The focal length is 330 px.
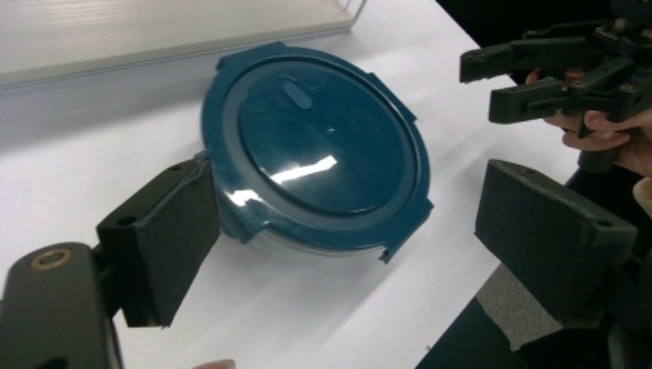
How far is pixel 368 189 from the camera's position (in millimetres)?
194

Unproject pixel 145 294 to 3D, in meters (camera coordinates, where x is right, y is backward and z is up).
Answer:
(-0.039, -0.071, -0.024)

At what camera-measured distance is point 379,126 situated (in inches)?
8.75

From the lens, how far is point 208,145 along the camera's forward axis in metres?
0.170

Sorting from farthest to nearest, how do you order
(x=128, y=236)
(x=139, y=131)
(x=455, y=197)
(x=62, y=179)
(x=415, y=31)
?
(x=415, y=31) → (x=455, y=197) → (x=139, y=131) → (x=62, y=179) → (x=128, y=236)

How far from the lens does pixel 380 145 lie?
0.215m

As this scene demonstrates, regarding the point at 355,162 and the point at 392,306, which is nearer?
the point at 355,162

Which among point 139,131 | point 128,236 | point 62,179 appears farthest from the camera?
point 139,131

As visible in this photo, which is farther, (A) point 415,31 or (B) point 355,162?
(A) point 415,31

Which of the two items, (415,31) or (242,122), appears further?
(415,31)

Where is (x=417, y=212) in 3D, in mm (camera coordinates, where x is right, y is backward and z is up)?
(54, -199, -17)

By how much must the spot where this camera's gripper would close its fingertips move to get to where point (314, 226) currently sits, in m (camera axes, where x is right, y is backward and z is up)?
(-0.016, -0.059, -0.019)

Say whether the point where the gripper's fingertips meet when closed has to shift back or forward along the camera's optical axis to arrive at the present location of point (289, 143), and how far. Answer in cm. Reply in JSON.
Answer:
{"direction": "forward", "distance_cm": 7.7}

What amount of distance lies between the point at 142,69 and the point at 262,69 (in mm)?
112

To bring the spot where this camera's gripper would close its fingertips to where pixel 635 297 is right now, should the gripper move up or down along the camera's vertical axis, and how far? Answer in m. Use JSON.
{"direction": "down", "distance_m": 0.020}

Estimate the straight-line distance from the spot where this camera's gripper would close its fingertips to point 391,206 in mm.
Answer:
90

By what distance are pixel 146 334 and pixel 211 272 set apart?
46 millimetres

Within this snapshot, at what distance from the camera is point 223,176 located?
0.165m

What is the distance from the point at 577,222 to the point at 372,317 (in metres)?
0.181

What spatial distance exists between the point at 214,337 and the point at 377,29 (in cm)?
38.5

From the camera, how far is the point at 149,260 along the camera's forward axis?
7.0 cm

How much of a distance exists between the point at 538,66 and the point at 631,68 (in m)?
0.060

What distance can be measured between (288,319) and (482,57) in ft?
0.799

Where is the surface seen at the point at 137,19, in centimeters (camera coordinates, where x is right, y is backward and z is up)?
(-14.8, -26.0, 13.0)

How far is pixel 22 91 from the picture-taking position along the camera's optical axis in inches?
8.40

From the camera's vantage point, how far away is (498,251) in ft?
0.307

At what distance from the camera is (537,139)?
43.7 cm
